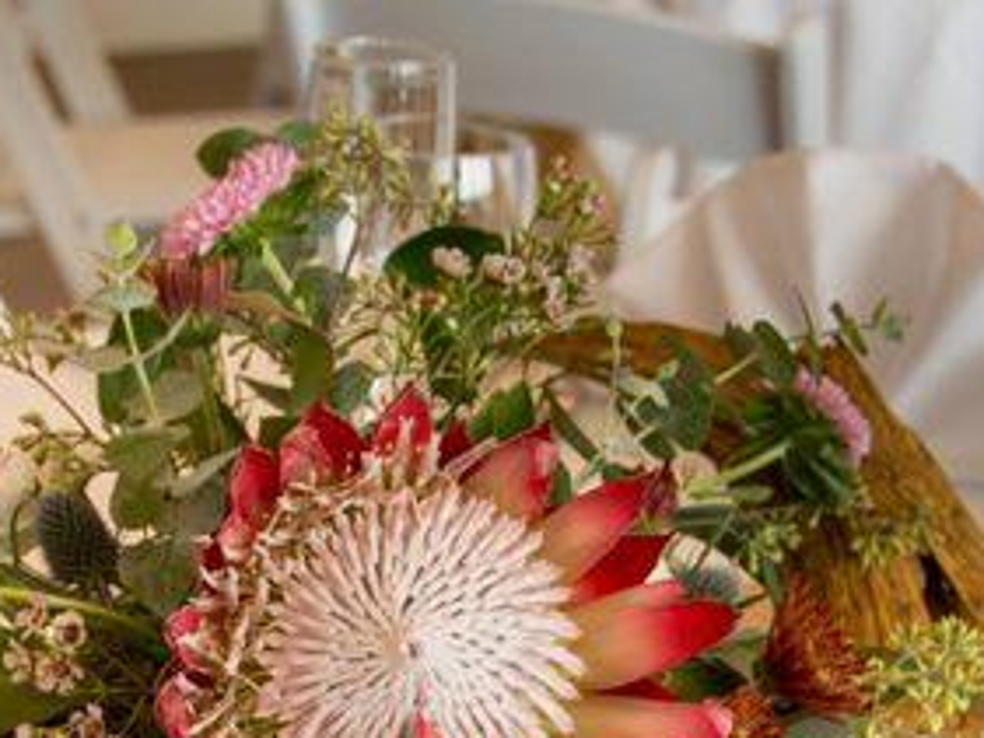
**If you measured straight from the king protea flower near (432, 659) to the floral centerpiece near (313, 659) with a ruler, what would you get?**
The distance is about 0.03 meters.

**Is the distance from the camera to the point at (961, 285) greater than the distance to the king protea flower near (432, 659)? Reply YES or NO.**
YES

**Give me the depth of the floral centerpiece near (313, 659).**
The floral centerpiece near (313, 659) sits about 1.16 meters away.

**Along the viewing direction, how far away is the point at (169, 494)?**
It's 1.25 meters away.

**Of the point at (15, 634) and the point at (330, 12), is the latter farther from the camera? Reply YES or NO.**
YES

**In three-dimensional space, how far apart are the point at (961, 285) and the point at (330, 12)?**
Roughly 0.90 meters.

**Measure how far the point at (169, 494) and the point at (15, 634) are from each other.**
They're about 0.06 meters apart.

